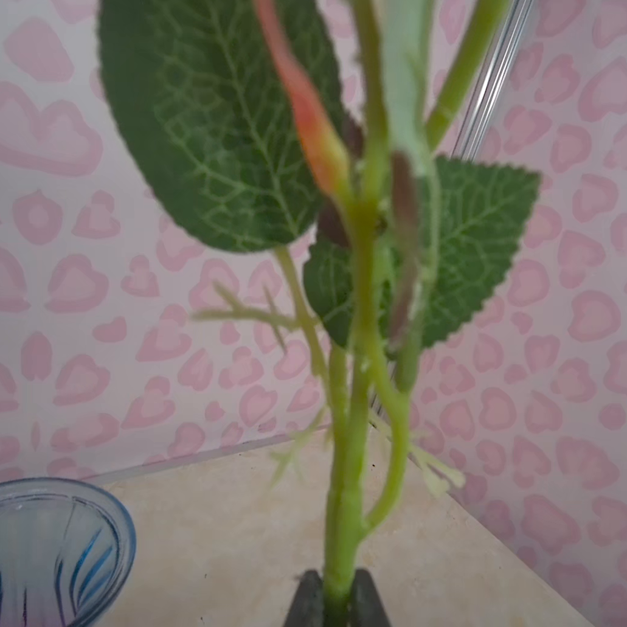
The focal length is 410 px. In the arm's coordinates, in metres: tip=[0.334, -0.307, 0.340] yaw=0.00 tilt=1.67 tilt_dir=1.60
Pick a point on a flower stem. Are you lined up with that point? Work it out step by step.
Flower stem: pixel (349, 436)
Spot straight below the gripper: (336, 589)
Error right in the picture ≈ -0.009 m (measured in the arm's xy plane; from this camera angle, the point appears right of the landing spot)
Error up in the picture ≈ -0.002 m
Picture right, in the arm's axes = (cos(yaw), sin(yaw)) = (cos(0.00), sin(0.00)) = (1.000, 0.000)
Picture up, in the arm's axes = (-sin(yaw), cos(yaw)) = (0.000, 1.000)
Move = error right × picture right + error up × picture up = -0.009 × (1.000, 0.000) + (-0.002) × (0.000, 1.000) = (-0.009, -0.002) m
Target = tip + move = (0.334, -0.307) + (-0.009, -0.002) = (0.325, -0.309) m
Distance to move = √((-0.009)² + (-0.002)²) = 0.009 m
Lined up (within 0.02 m)? 0.009 < 0.02, so yes
